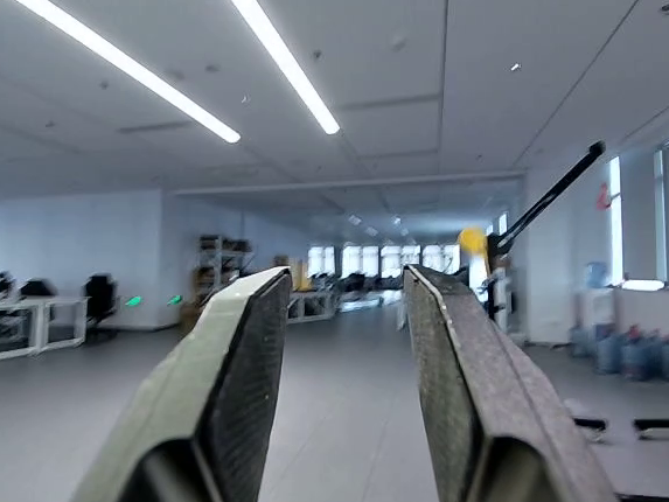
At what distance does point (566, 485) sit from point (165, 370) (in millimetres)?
65

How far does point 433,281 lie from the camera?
7.6 cm

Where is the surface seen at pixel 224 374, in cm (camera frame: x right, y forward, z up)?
(-1.9, 6.1, -2.1)

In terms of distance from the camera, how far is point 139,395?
0.201ft

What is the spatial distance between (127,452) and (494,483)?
0.058m

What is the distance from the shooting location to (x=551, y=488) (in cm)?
5.0

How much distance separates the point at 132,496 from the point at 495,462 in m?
0.055

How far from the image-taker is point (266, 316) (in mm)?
76

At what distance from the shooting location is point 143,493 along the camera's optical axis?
53mm

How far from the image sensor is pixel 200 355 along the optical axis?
63 mm

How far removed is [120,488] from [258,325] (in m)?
0.032

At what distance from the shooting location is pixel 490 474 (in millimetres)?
56

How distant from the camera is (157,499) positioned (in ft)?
0.180

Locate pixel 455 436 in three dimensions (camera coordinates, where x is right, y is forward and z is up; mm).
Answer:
(21, 62, -33)

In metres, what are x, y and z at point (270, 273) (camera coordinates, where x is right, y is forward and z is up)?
(-0.015, 0.083, -0.005)

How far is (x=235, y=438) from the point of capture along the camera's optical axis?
0.208 feet

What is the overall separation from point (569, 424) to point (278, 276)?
2.43 inches
